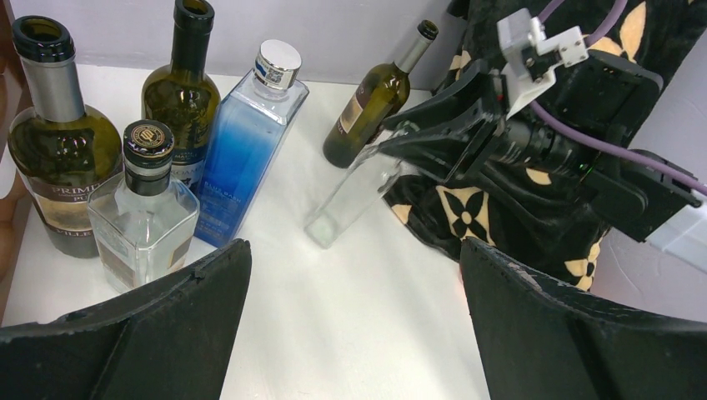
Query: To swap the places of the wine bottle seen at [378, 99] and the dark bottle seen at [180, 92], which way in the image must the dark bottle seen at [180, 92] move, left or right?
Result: Right.
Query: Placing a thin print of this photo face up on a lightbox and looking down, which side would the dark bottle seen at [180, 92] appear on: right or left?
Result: Left.
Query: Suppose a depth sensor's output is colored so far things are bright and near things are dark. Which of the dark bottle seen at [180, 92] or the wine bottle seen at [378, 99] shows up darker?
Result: The dark bottle.
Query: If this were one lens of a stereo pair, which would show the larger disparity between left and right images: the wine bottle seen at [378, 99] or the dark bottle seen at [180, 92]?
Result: The dark bottle.
